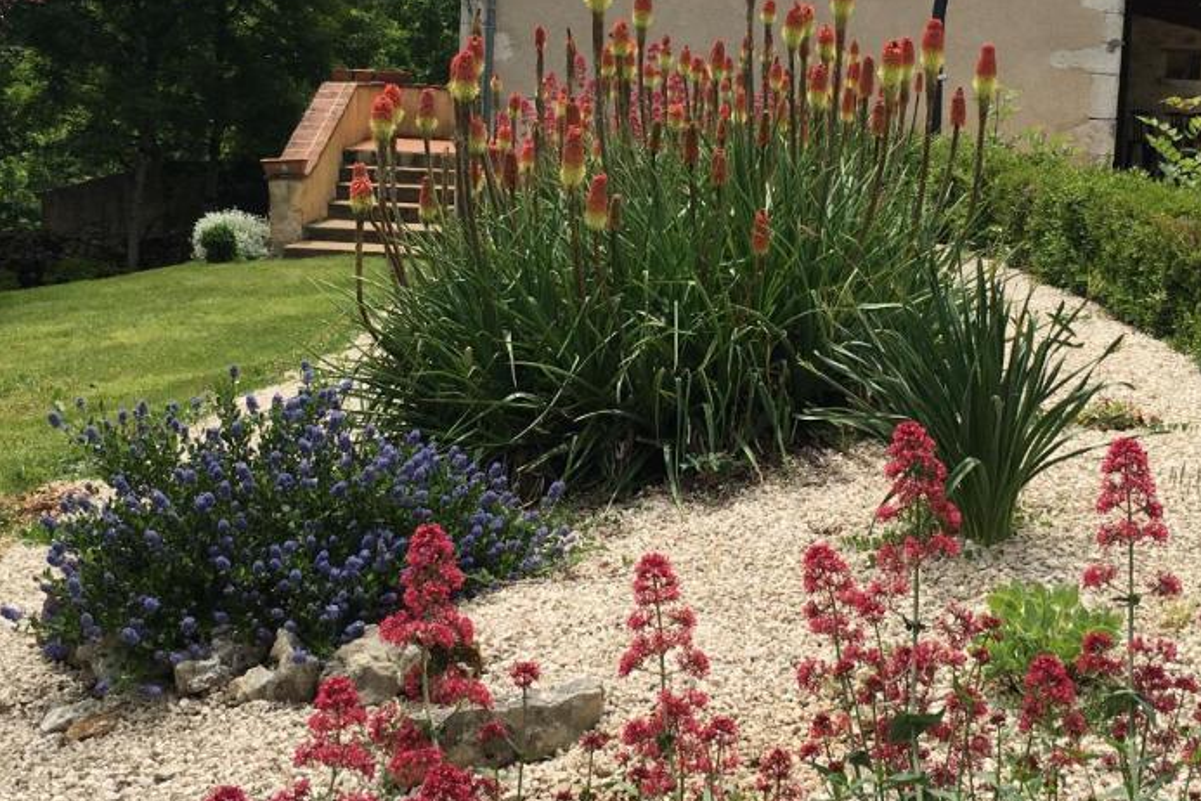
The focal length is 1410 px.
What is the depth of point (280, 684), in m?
3.562
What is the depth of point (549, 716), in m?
3.043
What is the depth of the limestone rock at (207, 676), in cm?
371.5
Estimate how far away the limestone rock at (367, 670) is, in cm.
327.1
